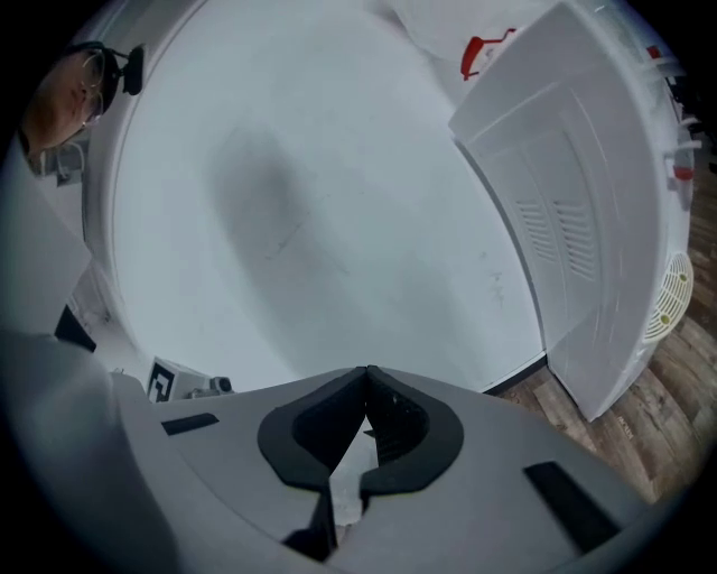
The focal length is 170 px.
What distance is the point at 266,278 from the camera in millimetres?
404

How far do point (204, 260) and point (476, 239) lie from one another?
0.725 metres

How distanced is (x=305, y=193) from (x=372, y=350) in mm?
423

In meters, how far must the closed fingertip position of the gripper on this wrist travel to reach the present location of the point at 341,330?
0.345

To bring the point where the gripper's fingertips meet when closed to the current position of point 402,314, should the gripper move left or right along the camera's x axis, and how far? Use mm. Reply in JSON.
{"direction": "right", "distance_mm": 105}

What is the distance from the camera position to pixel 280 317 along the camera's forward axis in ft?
1.484

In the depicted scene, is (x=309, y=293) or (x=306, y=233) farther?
(x=309, y=293)

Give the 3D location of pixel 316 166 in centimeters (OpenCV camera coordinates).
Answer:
(-8.9, -23.3, 28.8)

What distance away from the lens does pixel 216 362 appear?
0.657 metres

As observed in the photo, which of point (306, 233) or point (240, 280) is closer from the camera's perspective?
point (306, 233)

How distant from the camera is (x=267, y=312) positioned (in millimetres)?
451

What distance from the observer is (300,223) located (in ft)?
1.113

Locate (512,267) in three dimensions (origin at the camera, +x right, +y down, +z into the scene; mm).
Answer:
(343, -41, 311)

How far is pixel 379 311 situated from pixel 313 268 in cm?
18.5

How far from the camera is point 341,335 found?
1.473ft

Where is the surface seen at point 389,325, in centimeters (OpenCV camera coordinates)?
(6.9, 10.1, 41.8)

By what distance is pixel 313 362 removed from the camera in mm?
515

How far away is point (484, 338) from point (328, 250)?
1.527 ft

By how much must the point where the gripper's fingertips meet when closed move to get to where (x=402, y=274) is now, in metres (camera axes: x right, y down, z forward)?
(0.095, -0.077, 0.253)

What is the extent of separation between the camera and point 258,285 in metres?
0.416

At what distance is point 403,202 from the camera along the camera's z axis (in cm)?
30.0

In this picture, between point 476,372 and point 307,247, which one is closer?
point 307,247

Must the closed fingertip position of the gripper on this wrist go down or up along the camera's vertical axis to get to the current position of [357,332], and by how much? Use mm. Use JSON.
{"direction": "down", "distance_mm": 71}

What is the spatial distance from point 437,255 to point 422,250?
0.033m

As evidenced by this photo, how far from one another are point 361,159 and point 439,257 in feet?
0.809
